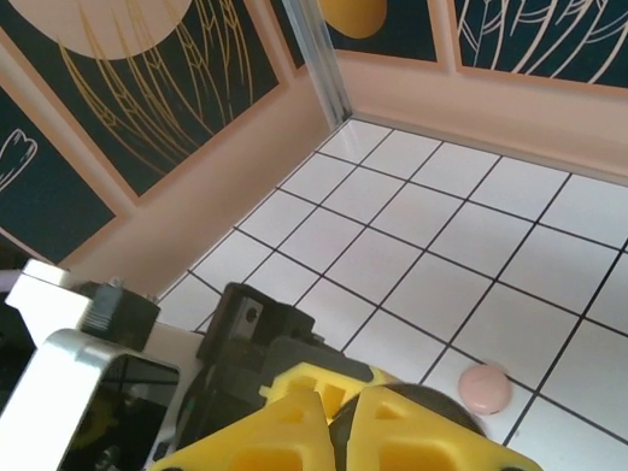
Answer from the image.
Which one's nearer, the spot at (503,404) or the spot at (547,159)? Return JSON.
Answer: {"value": "spot at (503,404)"}
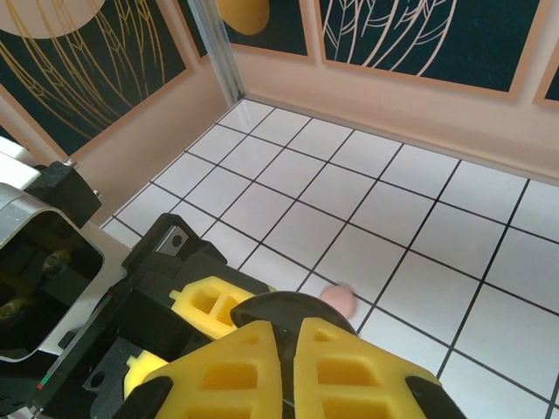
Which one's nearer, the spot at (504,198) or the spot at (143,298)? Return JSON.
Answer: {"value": "spot at (143,298)"}
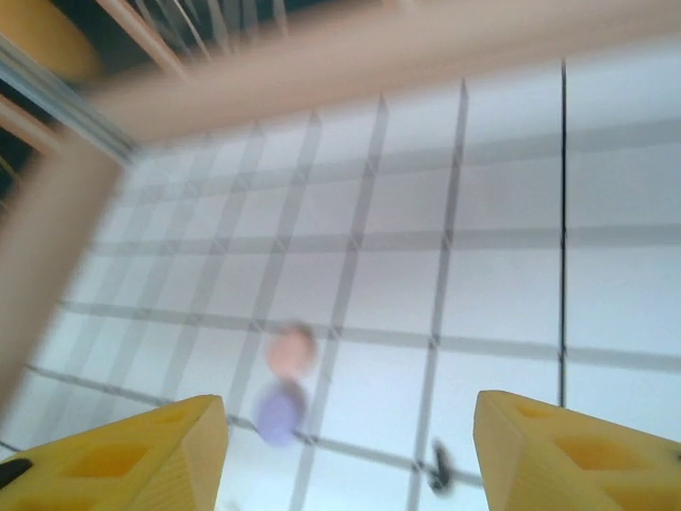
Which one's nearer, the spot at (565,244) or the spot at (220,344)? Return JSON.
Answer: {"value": "spot at (565,244)"}
